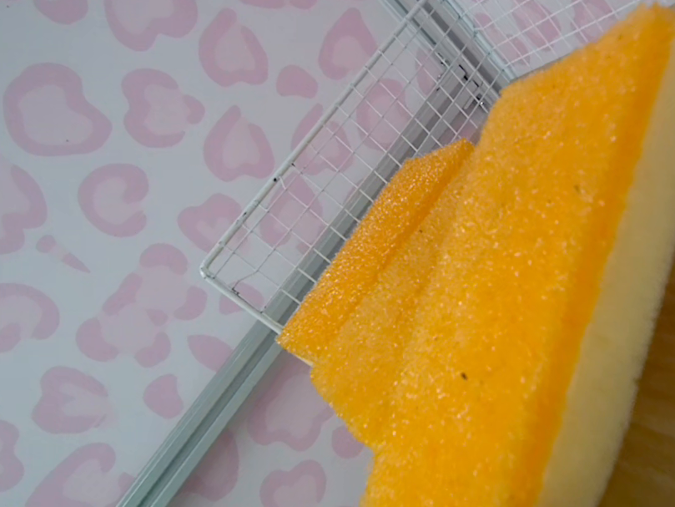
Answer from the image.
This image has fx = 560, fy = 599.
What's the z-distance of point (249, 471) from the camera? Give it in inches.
23.8 inches
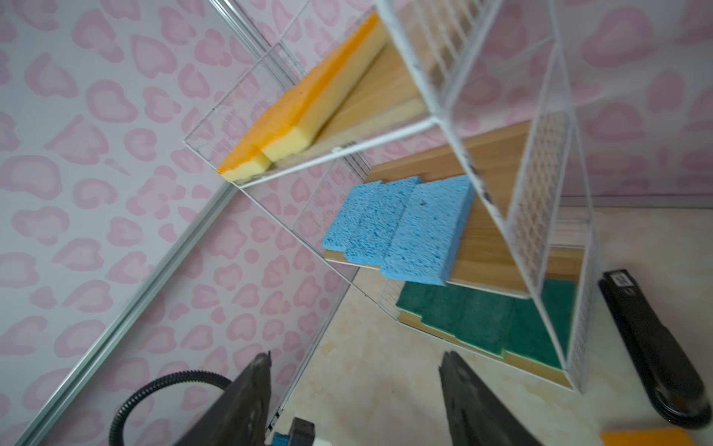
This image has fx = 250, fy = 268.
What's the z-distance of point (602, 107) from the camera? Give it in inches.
13.4 inches
